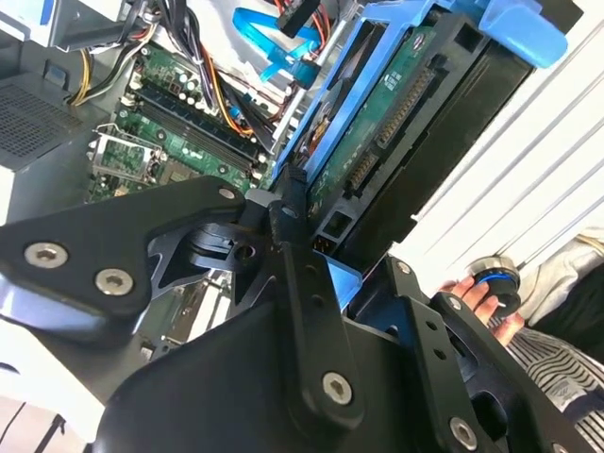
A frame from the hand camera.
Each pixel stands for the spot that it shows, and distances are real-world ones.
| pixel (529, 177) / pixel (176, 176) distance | 40.6 centimeters. |
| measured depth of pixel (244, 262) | 11.2 centimeters. |
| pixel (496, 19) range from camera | 8.8 centimeters. |
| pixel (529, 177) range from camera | 42.3 centimeters. |
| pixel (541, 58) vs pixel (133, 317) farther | Pixel (541, 58). |
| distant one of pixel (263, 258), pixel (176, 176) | Pixel (176, 176). |
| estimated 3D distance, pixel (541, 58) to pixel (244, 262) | 9.5 centimeters. |
